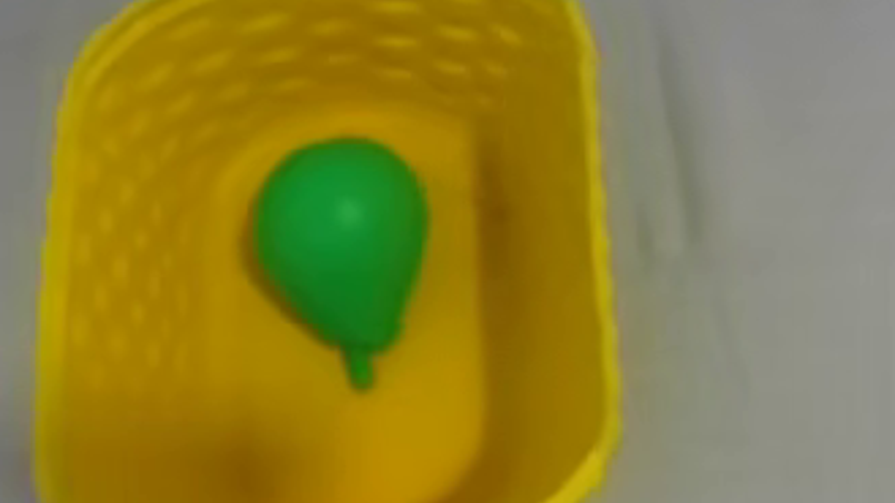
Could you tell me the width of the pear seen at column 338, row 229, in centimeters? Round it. roughly 7 centimeters
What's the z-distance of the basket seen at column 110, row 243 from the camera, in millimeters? roughly 378 millimeters
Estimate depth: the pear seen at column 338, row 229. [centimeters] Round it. roughly 38 centimeters
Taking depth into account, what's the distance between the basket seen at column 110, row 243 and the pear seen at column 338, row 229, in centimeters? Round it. roughly 9 centimeters
